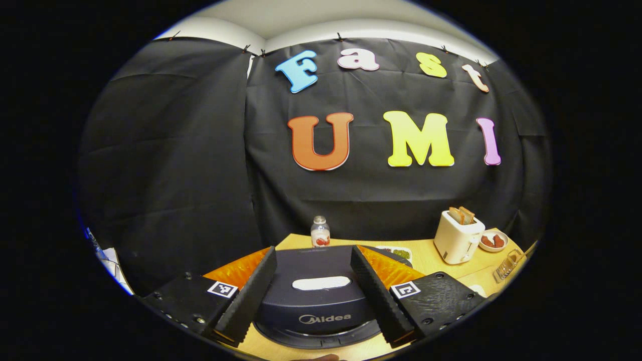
Question: the depth at the spot at pixel [393, 193]?
a: 40.6 inches b: 26.8 inches
Answer: b: 26.8 inches

Question: Can you tell how far the spot at pixel [221, 120] is from the camera?
a: 26.5 inches b: 48.9 inches
Answer: a: 26.5 inches

Question: Please tell me the depth of the spot at pixel [297, 183] as seen from the camera.
a: 63.9 inches b: 31.1 inches
Answer: b: 31.1 inches

Question: What's the camera's distance to the spot at pixel [357, 74]?
a: 117.2 inches b: 55.4 inches c: 26.1 inches
Answer: c: 26.1 inches

